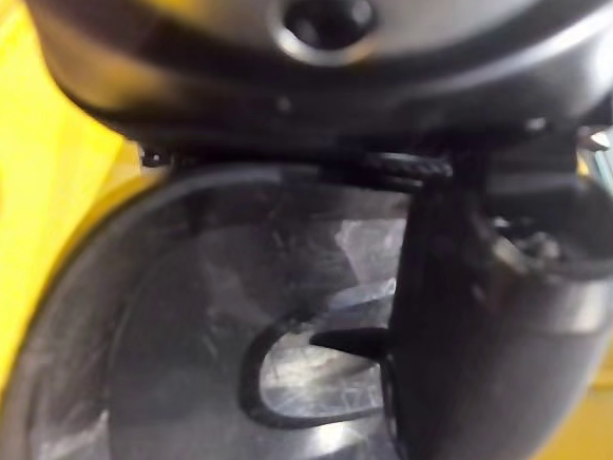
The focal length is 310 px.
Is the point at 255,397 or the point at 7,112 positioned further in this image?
the point at 7,112

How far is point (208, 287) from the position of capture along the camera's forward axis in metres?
0.103

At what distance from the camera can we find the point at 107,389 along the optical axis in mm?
90

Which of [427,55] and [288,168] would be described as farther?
[288,168]

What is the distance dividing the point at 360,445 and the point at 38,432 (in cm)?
9.7

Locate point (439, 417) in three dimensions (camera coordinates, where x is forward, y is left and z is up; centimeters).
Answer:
(5.4, -2.4, -3.4)

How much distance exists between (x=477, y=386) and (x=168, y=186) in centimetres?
6.7

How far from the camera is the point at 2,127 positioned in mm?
249

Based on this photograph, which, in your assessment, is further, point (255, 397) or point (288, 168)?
point (255, 397)

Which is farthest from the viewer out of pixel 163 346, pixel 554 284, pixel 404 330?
pixel 163 346

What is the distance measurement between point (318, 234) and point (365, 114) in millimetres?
51

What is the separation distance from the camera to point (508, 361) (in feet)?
0.145

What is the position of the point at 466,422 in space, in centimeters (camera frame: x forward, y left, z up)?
(5.1, -2.7, -3.3)

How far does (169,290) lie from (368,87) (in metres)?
0.080

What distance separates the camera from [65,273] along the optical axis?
6.9cm

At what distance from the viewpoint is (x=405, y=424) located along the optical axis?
6.2cm

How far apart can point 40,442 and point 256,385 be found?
0.061m

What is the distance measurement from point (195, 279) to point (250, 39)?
2.84 inches

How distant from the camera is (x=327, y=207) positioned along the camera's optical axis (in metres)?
0.080

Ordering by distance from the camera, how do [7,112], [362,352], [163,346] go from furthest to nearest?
[7,112], [163,346], [362,352]

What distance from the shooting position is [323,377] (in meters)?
0.110

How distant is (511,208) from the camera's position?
0.048m

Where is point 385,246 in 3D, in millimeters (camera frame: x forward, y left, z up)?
(97, -25, -5)
